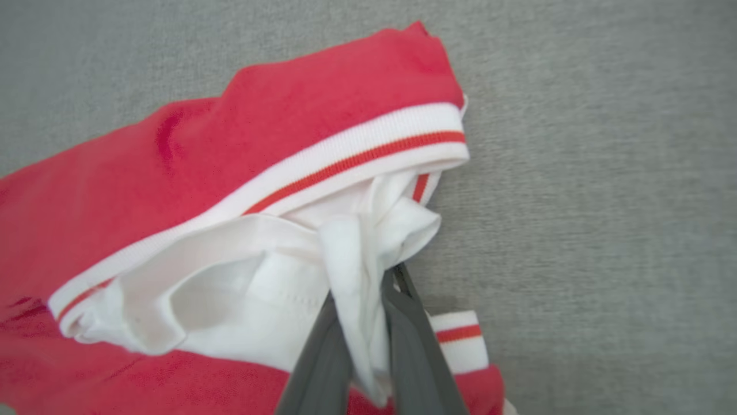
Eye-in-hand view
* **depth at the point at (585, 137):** 9.6 centimetres
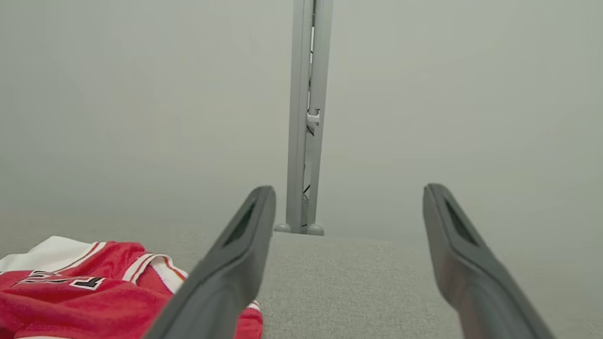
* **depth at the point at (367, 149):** 78.0 centimetres
